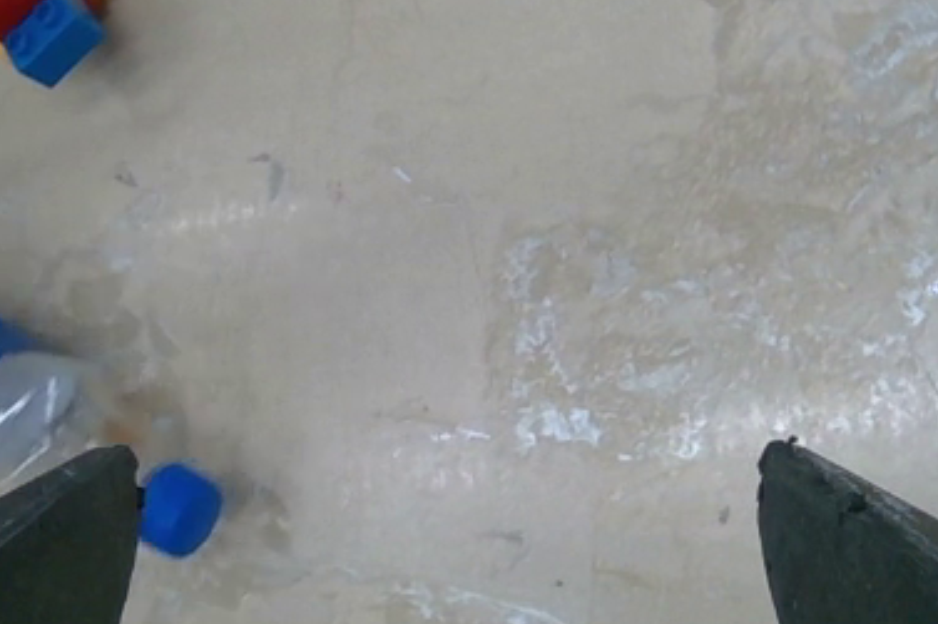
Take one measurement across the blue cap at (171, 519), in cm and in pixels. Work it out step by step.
True size ≈ 3.0 cm
Edge pixels: (155, 548), (200, 473)
Apparent size = sqrt((200 - 155)^2 + (548 - 473)^2) = 87 px
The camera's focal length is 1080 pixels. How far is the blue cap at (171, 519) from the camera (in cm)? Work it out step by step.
Depth = focal length * true size / apparent size = 1080 * 3.0 / 87 = 37.2 cm
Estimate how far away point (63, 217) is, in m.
0.454
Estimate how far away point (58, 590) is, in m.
0.117
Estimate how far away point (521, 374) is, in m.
0.373
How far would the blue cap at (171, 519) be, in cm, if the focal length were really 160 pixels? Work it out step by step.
Depth = focal length * true size / apparent size = 160 * 3.0 / 87 = 5.5 cm
